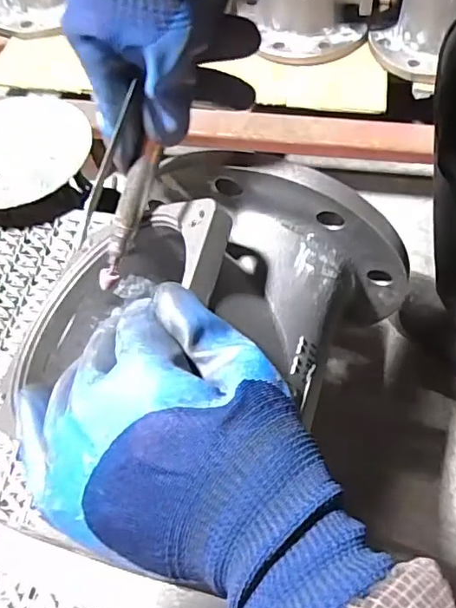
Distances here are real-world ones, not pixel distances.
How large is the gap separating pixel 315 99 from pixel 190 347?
2.442 feet

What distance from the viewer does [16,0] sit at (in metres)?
0.840

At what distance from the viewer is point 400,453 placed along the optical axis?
2.037 feet

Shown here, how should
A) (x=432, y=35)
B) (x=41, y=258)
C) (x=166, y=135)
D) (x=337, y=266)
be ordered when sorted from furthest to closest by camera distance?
(x=432, y=35), (x=41, y=258), (x=337, y=266), (x=166, y=135)

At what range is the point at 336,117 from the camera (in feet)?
2.377

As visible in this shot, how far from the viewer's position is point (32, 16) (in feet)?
2.787

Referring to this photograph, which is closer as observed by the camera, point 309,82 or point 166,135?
point 166,135

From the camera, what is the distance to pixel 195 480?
0.198 meters

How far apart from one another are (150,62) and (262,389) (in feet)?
0.536

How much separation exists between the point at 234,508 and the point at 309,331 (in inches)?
6.21

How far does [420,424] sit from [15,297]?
478 mm

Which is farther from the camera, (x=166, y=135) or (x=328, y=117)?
(x=328, y=117)

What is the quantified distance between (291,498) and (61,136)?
1.725 ft

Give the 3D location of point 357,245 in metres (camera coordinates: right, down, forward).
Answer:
(0.088, -0.040, 0.347)

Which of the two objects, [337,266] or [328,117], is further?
[328,117]

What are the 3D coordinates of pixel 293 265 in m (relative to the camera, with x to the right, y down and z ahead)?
(0.043, -0.025, 0.339)

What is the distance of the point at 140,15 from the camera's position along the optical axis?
23.5cm

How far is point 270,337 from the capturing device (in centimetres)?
31.6

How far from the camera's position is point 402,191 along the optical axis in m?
0.828

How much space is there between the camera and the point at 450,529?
584mm

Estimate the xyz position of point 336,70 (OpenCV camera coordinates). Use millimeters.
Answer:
(179, -382, 827)

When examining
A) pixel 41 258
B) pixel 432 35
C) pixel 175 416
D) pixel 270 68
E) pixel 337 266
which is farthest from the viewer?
pixel 270 68

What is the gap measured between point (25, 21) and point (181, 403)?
864 millimetres
